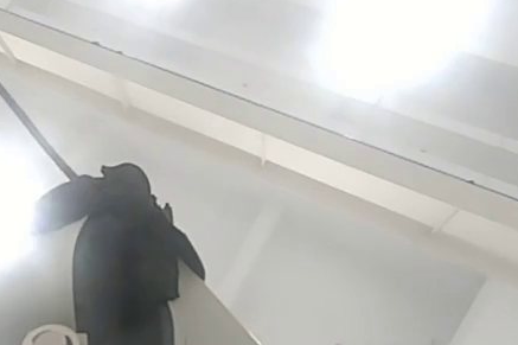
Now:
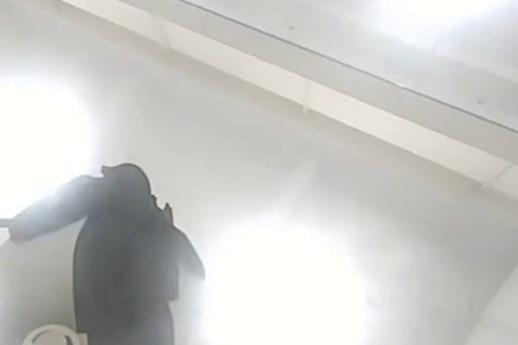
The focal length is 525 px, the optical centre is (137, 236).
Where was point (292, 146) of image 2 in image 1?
[252, 196]
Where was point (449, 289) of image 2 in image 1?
[411, 331]
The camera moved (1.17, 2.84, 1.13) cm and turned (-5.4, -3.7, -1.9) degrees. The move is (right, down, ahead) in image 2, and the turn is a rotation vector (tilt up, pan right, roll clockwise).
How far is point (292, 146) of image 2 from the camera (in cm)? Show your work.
In image 1: (252, 196)
Lens distortion: small
With the camera's turn undone = (252, 196) rotated by (5.4, 3.7, 1.9) degrees = (292, 149)
Shift in y = 149 - 146 = 3 px, too small to triangulate
Depth ≈ 556.0 cm
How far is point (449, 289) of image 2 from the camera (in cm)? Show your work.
In image 1: (411, 331)
Lens distortion: small
With the camera's turn undone = (411, 331) rotated by (5.4, 3.7, 1.9) degrees = (449, 293)
Shift in y = 293 - 289 = 4 px, too small to triangulate
Depth ≈ 520.4 cm
